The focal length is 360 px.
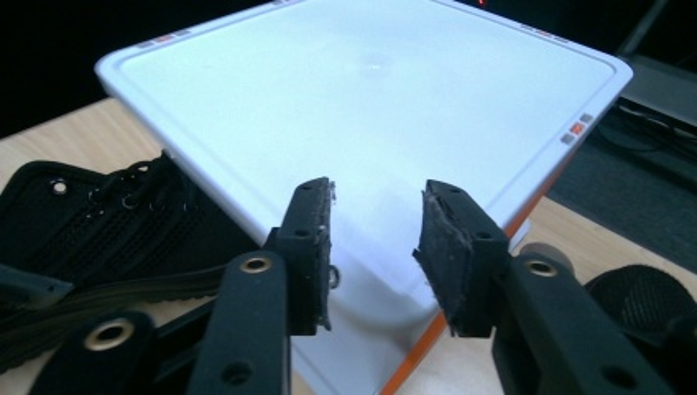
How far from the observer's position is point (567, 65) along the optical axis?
0.754ft

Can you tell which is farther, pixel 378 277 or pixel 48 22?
pixel 48 22

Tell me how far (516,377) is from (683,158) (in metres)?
1.959

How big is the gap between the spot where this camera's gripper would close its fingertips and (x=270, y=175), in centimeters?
5.9

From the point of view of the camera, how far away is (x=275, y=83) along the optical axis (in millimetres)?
205

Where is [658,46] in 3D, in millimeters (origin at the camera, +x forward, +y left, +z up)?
(1231, -1080, 526)

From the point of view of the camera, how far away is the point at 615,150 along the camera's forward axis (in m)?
1.482

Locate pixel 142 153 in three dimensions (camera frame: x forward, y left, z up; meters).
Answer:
(0.406, 0.235, 0.051)

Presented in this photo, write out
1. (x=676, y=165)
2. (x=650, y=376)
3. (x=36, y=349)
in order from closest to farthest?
(x=650, y=376)
(x=36, y=349)
(x=676, y=165)

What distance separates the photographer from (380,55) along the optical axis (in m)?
0.231

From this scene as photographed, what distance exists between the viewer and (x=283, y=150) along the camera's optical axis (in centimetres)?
16.6

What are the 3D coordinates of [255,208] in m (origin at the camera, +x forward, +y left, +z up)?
(0.130, 0.033, -0.004)

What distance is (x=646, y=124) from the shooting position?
161.1 centimetres

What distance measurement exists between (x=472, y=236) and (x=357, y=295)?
0.040 metres

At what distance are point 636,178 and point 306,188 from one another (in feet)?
5.632

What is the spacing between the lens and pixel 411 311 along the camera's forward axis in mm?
99

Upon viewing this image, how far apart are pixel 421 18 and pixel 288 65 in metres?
0.120

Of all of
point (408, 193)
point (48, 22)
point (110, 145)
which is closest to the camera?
point (408, 193)

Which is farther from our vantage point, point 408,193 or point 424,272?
point 408,193

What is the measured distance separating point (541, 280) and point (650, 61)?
1.587 m

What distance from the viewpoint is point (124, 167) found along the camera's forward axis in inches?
15.40

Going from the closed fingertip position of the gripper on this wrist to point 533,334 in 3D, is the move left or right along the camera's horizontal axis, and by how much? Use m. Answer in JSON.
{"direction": "right", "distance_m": 0.022}

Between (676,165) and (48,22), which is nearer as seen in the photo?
(48,22)

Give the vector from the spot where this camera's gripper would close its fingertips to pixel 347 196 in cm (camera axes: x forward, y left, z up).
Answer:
(3.1, 0.9, 0.9)

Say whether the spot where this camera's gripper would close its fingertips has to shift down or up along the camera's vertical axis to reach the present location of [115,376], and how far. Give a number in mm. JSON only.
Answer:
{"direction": "down", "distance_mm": 17}

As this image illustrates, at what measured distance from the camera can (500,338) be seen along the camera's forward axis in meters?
0.074

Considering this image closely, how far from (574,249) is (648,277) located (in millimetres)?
80
